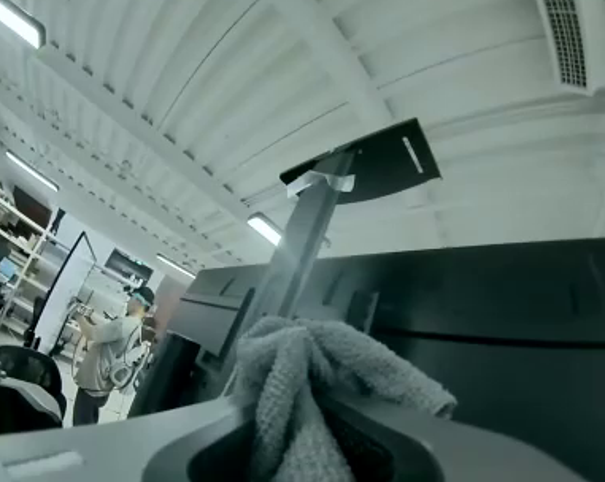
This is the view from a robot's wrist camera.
Say the depth of the pole at (x=304, y=251). Answer: Approx. 0.25 m
Let me know the depth of the cloth at (x=297, y=419). Answer: Approx. 0.07 m
What's the depth of the surface at (x=178, y=173) in this frame? Answer: Approx. 2.15 m
does the surface at (x=424, y=192) exceed 2 m in distance from the camera
Return a boolean. Answer: False
What's the distance to the surface at (x=126, y=105) from the camera position? Answer: Approx. 1.77 m
Estimate the true distance between the cloth at (x=297, y=419) and the pole at (x=304, y=251). Answer: Approx. 0.18 m
distance camera the surface at (x=393, y=338) Answer: Approx. 0.23 m
